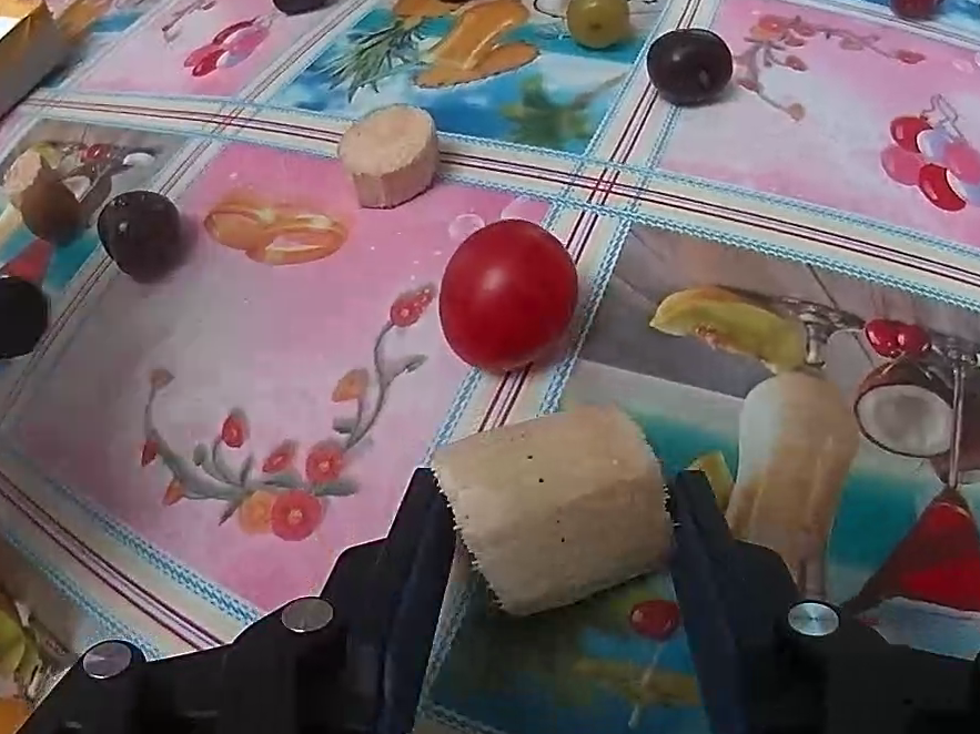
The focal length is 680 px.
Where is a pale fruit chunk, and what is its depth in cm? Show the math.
Location: (557, 526)
Edges: (462, 543), (660, 464)
Span in the image = √((660 − 462)² + (543 − 464)²) = 213 px
Real span ≈ 3.3 cm
Depth = focal length × real span / span in the image = 680 × 3.3 / 213 = 10.5 cm
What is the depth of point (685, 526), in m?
0.10
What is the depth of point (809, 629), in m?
0.07
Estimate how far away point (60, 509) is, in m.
0.14
